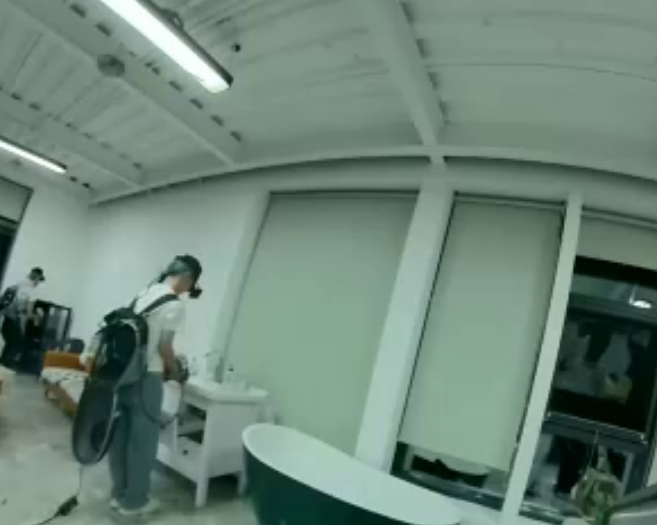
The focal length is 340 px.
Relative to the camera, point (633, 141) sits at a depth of 1.6 meters.
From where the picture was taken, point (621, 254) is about 1.7 meters away.
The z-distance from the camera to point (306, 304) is 2.8 meters.
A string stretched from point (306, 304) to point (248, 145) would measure 1.7 meters.
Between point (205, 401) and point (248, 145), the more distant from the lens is point (248, 145).
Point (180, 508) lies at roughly 1.8 meters from the camera.
